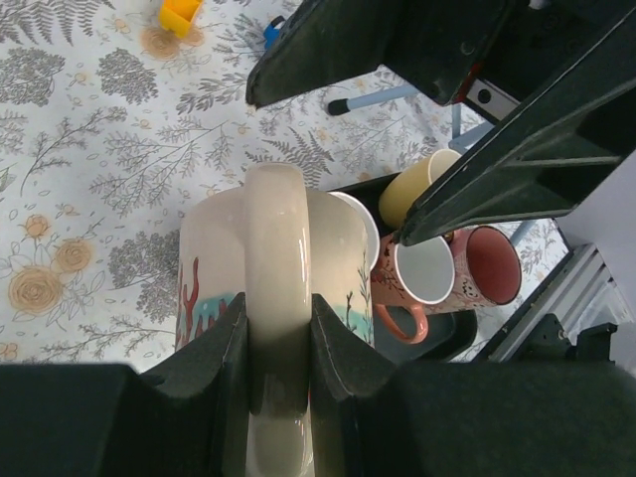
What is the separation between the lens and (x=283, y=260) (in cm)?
11.5

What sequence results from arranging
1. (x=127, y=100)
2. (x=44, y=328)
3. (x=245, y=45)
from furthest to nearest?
(x=245, y=45) → (x=127, y=100) → (x=44, y=328)

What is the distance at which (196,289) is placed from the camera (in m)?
0.16

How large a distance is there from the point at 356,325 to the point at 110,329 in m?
0.29

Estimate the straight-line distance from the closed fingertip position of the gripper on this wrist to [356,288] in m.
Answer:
0.04

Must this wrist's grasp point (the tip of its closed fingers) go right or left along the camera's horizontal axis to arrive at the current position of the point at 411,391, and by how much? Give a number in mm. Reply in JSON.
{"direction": "right", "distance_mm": 21}

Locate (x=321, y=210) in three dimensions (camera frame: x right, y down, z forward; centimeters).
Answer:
(0.1, -1.2, 17.6)

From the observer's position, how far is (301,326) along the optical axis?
11.7 centimetres

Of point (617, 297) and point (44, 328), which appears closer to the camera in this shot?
point (44, 328)

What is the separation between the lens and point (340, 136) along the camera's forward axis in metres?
0.56

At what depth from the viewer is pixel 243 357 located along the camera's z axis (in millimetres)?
113

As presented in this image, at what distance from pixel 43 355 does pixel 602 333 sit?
60.0 cm

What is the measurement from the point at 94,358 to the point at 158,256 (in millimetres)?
106

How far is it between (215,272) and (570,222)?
846 millimetres

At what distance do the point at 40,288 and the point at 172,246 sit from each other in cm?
11.9

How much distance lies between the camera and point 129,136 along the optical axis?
415 millimetres

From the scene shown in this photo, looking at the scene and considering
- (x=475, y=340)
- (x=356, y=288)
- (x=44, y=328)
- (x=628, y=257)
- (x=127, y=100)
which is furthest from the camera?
(x=628, y=257)

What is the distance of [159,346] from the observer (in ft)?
1.25

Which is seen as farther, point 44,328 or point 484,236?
point 484,236

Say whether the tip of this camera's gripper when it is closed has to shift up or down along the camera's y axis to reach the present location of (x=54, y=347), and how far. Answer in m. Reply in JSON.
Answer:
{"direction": "down", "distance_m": 0.070}

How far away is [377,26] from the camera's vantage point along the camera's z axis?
0.579 ft

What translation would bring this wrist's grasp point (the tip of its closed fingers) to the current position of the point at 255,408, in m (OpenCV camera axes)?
(-0.005, 0.027, -0.031)

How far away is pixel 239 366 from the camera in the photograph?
100 mm

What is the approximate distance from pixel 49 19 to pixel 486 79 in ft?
1.40

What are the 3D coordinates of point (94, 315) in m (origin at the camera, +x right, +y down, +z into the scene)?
(-0.196, 0.068, 0.360)

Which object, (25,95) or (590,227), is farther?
(590,227)

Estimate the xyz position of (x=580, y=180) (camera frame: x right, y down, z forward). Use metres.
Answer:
(0.092, -0.020, 0.156)
